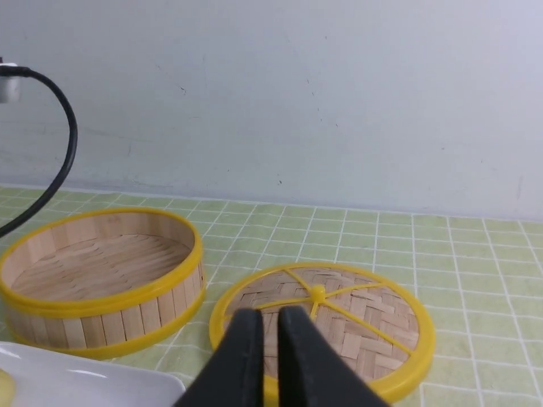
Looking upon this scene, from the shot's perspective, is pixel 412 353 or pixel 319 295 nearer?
pixel 412 353

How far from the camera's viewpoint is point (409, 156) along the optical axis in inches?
29.59

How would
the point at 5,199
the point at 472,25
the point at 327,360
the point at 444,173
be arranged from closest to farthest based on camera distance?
the point at 327,360
the point at 472,25
the point at 444,173
the point at 5,199

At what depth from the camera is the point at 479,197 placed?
29.67 inches

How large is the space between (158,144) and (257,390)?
0.796 meters

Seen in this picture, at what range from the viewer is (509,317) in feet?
1.785

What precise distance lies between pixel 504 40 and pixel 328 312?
416 millimetres

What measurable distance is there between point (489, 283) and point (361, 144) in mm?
265

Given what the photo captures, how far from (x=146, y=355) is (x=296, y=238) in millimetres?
290

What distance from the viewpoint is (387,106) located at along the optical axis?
72.7cm

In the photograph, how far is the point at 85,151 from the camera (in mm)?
888

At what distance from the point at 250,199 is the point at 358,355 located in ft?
1.412

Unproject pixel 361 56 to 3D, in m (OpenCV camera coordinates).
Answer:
(0.121, -0.198, 0.706)

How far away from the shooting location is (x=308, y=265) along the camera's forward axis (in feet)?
1.961

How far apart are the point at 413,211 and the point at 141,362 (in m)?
0.471

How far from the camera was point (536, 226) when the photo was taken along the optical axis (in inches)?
28.74

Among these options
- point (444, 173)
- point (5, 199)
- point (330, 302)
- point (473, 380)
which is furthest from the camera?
point (5, 199)

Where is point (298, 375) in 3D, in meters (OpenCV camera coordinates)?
(0.005, 0.028, 0.085)

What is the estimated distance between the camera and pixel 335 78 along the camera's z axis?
2.383ft

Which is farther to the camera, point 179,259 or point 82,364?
point 179,259

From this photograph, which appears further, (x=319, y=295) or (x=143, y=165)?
(x=143, y=165)

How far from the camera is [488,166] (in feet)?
2.399

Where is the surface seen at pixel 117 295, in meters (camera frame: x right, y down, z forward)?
(-0.148, 0.089, 0.487)
